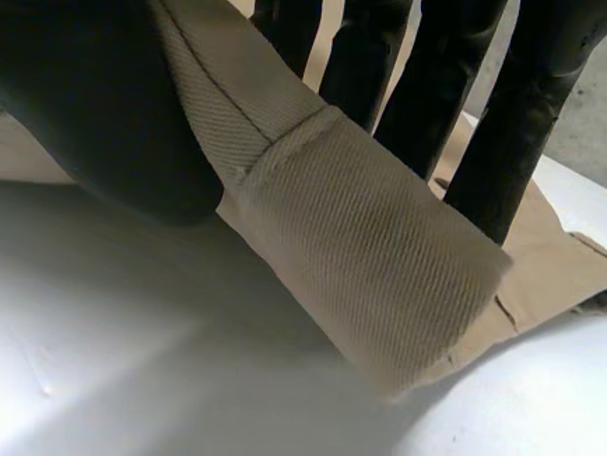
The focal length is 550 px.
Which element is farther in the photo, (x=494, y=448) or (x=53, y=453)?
(x=494, y=448)

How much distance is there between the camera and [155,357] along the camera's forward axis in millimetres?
180

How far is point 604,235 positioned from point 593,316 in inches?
7.16

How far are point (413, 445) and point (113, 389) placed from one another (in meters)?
0.104

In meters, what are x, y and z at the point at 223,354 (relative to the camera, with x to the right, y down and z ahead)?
(-0.028, 0.044, 0.191)

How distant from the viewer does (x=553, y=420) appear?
0.752 ft

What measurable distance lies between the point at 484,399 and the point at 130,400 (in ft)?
0.467

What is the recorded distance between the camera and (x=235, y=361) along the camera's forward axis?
19.0 cm

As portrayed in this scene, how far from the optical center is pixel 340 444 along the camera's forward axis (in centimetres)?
17.9

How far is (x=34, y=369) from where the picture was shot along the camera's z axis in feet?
0.533

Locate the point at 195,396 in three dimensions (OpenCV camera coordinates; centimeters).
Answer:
(-3.5, 5.4, 17.4)

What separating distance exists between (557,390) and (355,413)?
0.367ft

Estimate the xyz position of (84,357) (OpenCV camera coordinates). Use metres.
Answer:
(-0.069, 0.041, 0.172)

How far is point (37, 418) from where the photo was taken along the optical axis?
0.152 m

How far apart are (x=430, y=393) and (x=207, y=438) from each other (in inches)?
3.71

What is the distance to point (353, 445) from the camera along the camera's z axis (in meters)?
0.181

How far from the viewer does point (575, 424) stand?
0.233m

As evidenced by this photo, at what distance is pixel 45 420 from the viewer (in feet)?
0.499

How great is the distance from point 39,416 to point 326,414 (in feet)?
0.295
